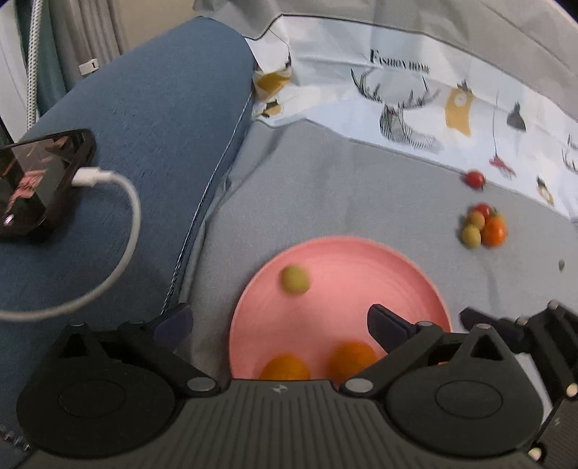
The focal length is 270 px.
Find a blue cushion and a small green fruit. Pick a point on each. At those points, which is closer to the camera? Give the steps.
Blue cushion: at (162, 126), depth ≈ 18.9 cm
Small green fruit: at (295, 279), depth ≈ 23.4 cm
Compare the depths: 18.9 < 23.4
Answer: blue cushion
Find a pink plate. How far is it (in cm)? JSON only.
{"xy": [429, 284], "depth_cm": 23.0}
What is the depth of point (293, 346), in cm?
21.4
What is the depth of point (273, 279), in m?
0.23
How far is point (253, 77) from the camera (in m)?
0.38
